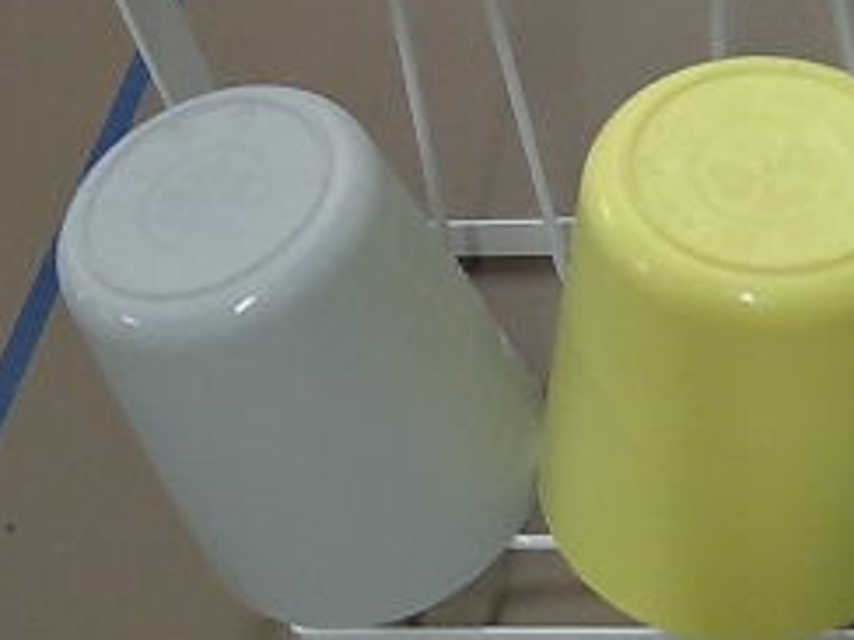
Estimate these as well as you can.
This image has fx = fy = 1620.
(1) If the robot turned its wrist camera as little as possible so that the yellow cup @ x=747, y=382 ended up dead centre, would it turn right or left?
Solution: right
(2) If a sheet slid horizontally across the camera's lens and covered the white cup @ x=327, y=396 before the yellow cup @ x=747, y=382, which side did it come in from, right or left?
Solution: left
